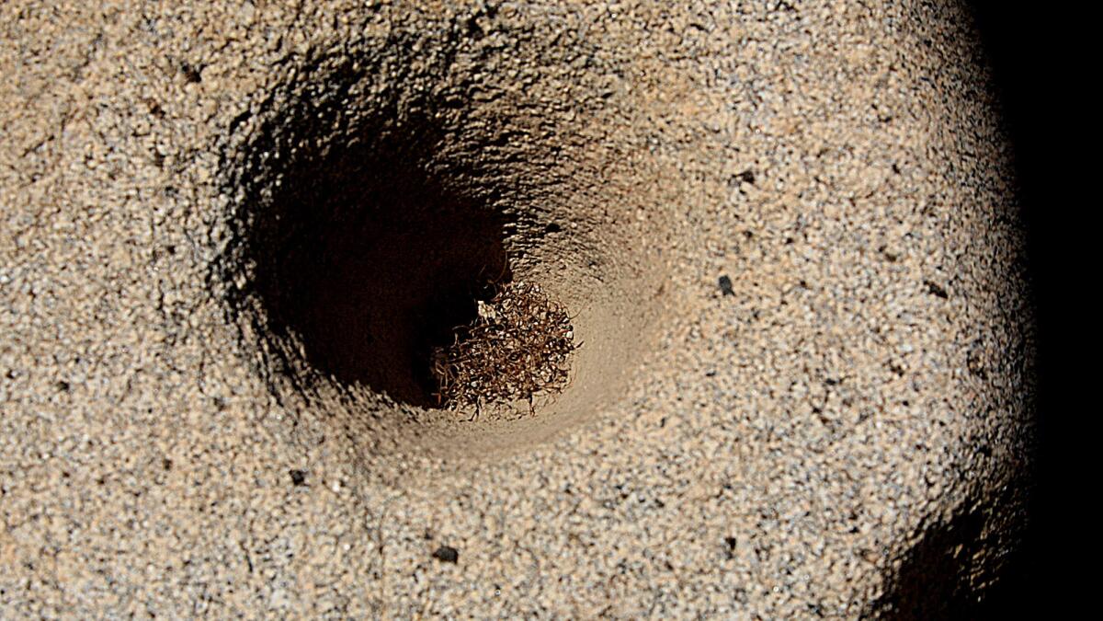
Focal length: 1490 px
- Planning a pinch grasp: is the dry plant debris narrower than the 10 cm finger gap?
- yes
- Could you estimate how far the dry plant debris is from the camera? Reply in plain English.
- Seen from the camera, the dry plant debris lies at a depth of 56.0 cm.
